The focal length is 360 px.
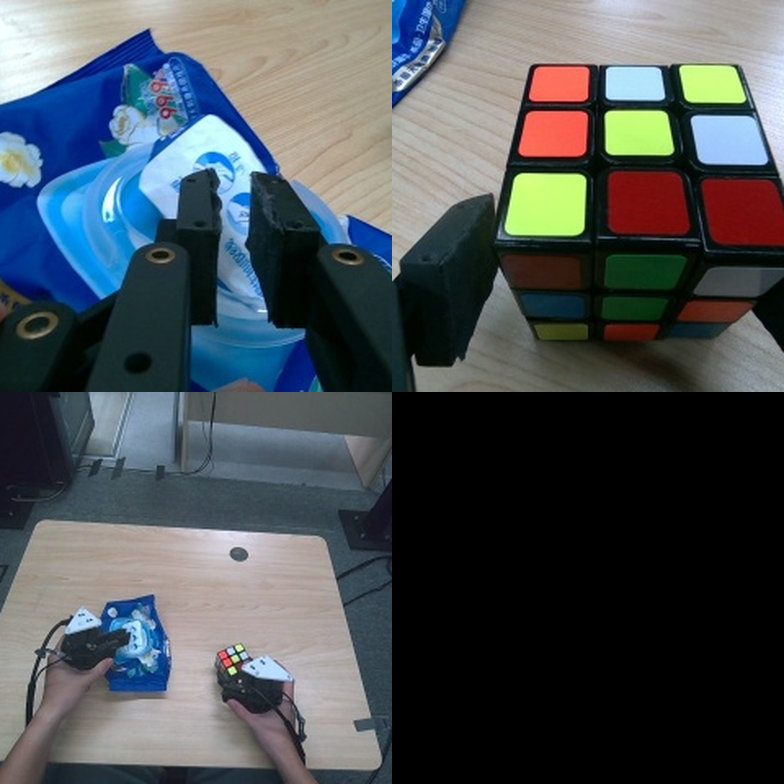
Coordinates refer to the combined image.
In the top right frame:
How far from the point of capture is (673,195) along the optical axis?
61mm

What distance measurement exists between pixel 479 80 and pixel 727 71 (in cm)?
13.9

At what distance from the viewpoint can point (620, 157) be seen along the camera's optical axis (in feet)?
0.214

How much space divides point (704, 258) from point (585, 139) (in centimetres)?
3.0

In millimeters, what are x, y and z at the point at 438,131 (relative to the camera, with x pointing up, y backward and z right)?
(29, -160, -68)

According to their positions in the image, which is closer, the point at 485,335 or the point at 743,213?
the point at 743,213

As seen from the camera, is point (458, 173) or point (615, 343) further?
point (458, 173)

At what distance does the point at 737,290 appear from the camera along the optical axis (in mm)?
67

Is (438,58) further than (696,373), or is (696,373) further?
(438,58)

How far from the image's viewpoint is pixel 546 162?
0.211 ft

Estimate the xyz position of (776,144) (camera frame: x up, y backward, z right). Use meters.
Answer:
(0.023, -0.158, 0.083)

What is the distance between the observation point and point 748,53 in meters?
0.201

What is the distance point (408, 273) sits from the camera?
0.062 meters

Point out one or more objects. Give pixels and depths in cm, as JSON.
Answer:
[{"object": "puzzle cube", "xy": [640, 148], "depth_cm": 6.7}]

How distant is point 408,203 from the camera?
13.6 cm

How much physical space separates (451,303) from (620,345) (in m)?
0.060

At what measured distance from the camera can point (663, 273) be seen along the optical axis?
62 mm

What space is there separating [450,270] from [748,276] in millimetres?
53
